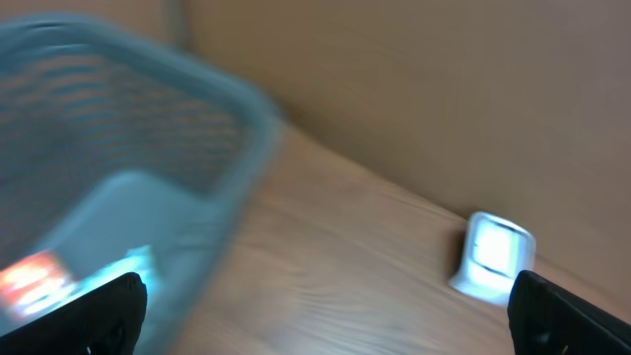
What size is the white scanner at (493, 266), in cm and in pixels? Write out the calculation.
True size ≈ 14.1 cm
Edge pixels: (483, 300), (508, 220)
Size in pixels = √((508 − 483)² + (300 − 220)²) = 84 px
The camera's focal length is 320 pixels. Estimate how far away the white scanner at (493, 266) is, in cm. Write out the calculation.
Depth = focal length × true size ÷ size in pixels = 320 × 14.1 ÷ 84 = 53.7 cm
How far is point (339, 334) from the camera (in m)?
0.480
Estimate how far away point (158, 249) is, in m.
0.469
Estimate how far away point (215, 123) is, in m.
0.367
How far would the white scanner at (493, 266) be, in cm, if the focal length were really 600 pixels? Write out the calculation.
Depth = focal length × true size ÷ size in pixels = 600 × 14.1 ÷ 84 = 100.7 cm
